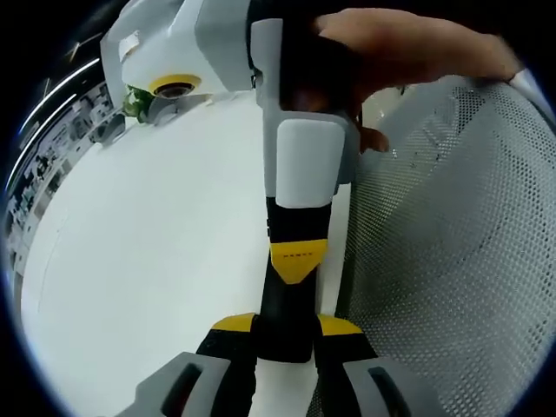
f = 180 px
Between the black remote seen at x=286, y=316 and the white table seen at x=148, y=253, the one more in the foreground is the black remote.
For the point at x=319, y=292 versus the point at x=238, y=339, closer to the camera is the point at x=238, y=339.
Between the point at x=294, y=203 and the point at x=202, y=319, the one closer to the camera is the point at x=294, y=203.
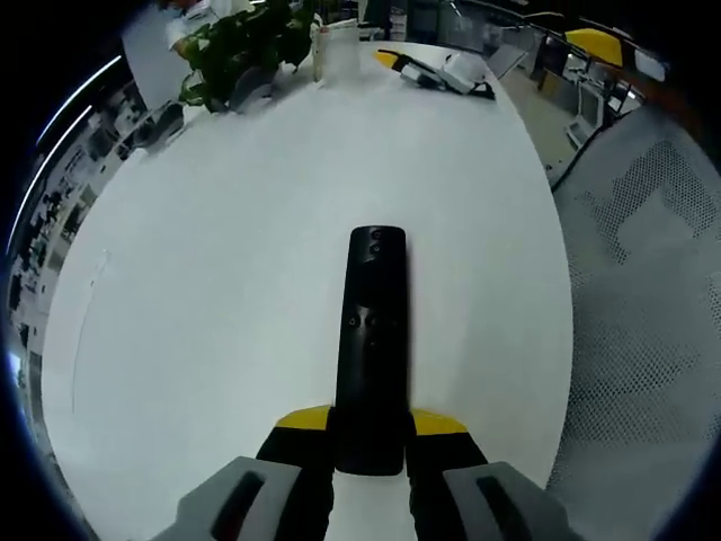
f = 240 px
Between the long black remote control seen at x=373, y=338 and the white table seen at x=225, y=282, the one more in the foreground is the long black remote control.
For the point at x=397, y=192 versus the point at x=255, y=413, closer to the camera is the point at x=255, y=413.
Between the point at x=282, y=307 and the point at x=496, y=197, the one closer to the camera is the point at x=282, y=307.
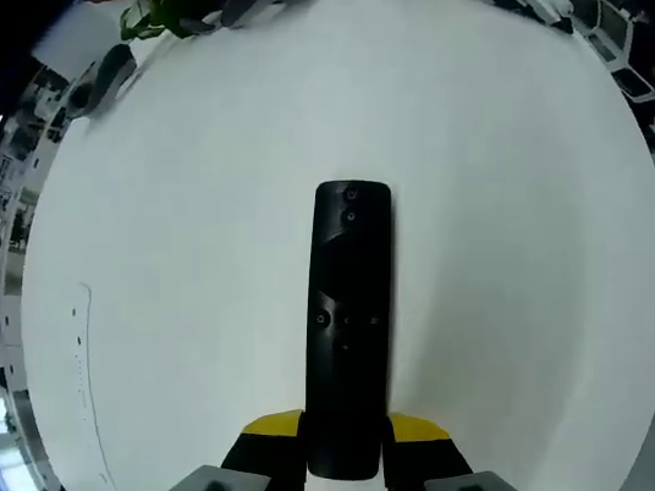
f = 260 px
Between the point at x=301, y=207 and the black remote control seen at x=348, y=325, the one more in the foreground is the black remote control seen at x=348, y=325.
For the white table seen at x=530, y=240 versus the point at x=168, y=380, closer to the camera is the white table seen at x=530, y=240.
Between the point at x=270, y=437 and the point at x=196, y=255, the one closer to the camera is the point at x=270, y=437.
